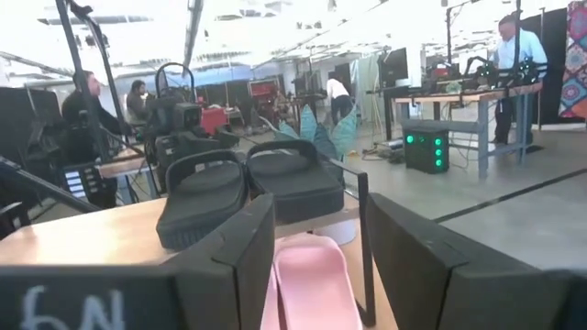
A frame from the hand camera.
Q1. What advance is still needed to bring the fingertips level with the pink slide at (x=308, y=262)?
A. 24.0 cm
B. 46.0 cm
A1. A.

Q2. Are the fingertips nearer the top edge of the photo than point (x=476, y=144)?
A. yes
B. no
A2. B.

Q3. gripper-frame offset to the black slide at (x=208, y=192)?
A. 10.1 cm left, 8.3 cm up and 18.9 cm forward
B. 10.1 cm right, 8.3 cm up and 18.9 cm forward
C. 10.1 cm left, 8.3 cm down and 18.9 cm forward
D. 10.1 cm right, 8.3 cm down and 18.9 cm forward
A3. C.

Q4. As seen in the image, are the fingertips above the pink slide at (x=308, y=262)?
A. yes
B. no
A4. A.

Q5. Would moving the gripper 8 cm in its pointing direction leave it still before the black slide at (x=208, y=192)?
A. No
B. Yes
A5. B.

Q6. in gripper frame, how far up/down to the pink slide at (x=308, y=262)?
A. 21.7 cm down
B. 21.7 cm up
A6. A.

